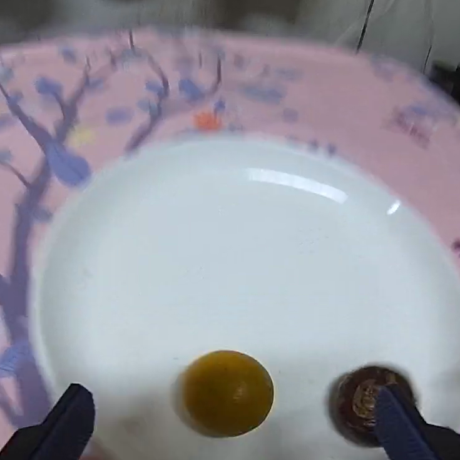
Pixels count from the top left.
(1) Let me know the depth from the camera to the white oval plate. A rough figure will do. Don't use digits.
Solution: Twenty-five centimetres
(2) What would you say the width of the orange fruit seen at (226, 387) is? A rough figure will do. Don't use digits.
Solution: Four centimetres
